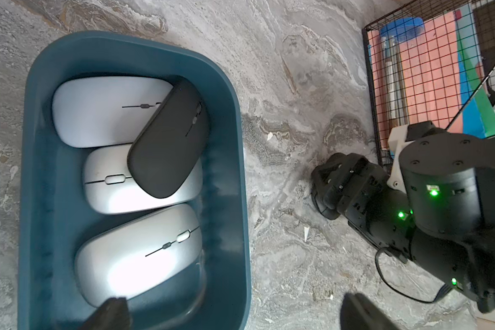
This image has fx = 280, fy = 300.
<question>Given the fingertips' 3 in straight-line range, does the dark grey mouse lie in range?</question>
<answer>nope</answer>
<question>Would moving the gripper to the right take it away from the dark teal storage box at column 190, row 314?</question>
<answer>yep</answer>
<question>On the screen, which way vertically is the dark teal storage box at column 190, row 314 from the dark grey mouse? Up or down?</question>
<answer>down</answer>
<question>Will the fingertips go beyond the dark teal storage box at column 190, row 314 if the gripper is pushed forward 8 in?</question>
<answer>yep</answer>
